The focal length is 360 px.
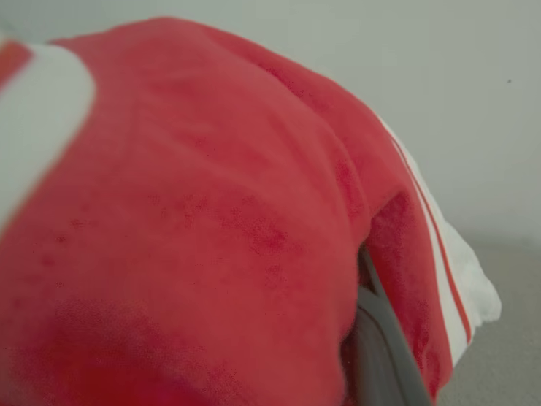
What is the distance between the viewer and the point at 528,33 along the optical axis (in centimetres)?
34.1

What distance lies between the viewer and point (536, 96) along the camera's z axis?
15.33 inches

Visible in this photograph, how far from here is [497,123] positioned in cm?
41.0

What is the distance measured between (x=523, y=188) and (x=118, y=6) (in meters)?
0.562

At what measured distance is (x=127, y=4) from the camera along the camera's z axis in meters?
0.311

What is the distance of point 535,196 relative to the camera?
0.529 meters

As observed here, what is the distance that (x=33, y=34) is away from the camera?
32.0 cm

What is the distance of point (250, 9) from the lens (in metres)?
0.319

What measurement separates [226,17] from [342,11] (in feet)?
0.334

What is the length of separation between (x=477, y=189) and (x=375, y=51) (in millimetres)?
269

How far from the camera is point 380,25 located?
1.087 feet

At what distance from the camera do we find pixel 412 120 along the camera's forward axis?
1.307ft

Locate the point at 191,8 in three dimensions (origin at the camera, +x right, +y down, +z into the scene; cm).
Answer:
(-6.4, -16.1, 31.6)

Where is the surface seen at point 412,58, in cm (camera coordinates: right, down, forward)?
(14.3, -14.8, 35.3)

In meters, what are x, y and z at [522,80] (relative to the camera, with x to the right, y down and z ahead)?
(0.289, -0.144, 0.375)
